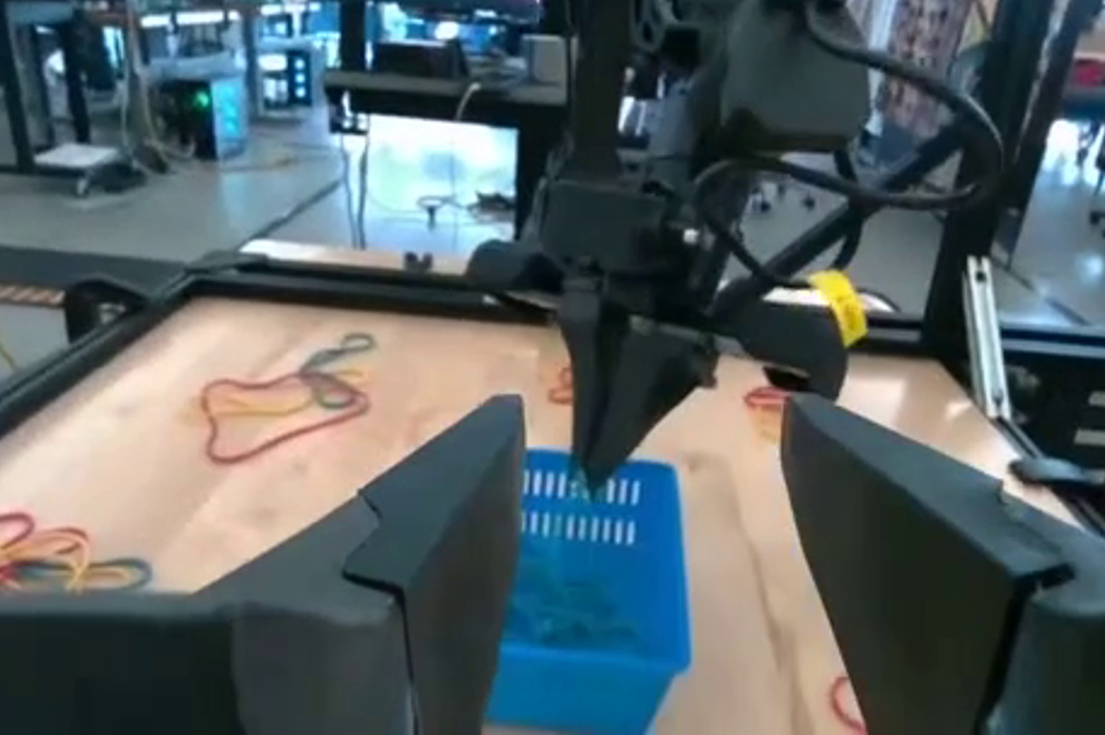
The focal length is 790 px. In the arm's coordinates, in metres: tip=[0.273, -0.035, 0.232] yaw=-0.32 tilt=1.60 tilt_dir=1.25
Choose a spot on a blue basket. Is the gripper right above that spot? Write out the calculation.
Blue basket: pixel (596, 629)
Where the gripper would land: below the image
Offset right in the image ≈ 0.012 m
Offset up in the image ≈ 0.224 m
Image right, in the arm's axes = (cos(yaw), sin(yaw)) = (cos(-0.32), sin(-0.32)) = (0.949, -0.315)
Image up, in the arm's axes = (-sin(yaw), cos(yaw)) = (0.315, 0.949)
Move = offset right × image right + offset up × image up = 0.012 × (0.949, -0.315) + 0.224 × (0.315, 0.949) = (0.082, 0.209) m
Target = tip + move = (0.273, -0.035) + (0.082, 0.209) = (0.355, 0.174) m
Distance to move = √(0.082² + 0.209²) = 0.225 m
Lined up (within 0.02 m)? 0.225 ≥ 0.02, so no
